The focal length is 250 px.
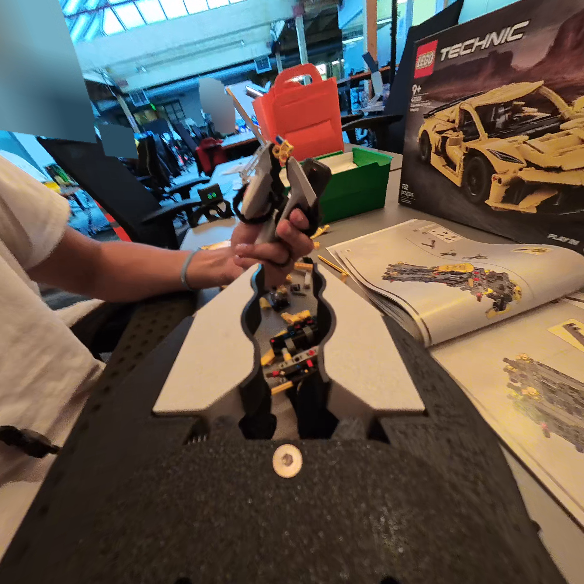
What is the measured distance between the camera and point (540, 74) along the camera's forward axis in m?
0.28

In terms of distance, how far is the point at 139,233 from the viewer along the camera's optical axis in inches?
39.40

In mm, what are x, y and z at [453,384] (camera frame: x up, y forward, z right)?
(-26, 69, 45)

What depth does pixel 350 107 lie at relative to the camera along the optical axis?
404.4cm

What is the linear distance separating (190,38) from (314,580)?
7456 mm

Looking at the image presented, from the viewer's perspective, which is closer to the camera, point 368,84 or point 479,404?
point 479,404

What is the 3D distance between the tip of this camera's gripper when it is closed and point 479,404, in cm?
19.4

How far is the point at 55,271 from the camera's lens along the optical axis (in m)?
0.35

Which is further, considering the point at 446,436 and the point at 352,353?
the point at 352,353

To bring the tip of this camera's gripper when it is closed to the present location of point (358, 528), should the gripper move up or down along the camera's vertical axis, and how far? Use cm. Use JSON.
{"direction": "down", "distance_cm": 5.5}

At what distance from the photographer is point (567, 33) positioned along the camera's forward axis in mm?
250

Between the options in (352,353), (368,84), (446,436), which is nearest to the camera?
(446,436)

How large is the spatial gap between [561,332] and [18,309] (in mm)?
543

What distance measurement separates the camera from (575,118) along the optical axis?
0.26m

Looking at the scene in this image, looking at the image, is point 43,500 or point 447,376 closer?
point 447,376

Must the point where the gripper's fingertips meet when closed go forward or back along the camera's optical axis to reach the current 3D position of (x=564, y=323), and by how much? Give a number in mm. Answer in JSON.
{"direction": "forward", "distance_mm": 86}

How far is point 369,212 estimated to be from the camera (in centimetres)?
55.6

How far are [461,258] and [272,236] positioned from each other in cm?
25.3

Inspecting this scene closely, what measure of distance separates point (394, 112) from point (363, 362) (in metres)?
1.55

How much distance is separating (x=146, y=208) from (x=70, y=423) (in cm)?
113.9

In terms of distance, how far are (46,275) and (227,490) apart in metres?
0.45

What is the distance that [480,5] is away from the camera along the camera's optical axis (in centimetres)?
353.1

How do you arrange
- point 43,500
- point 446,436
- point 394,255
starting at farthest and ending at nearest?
1. point 394,255
2. point 43,500
3. point 446,436

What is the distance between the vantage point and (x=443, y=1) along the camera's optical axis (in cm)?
404.3

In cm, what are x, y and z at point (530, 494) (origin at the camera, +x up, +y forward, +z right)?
(-12.9, 15.6, 15.2)

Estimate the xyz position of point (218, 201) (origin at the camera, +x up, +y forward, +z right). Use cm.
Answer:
(28.3, 76.6, -22.9)

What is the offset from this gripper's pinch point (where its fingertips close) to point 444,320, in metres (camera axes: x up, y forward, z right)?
(-0.043, 0.086, 0.149)
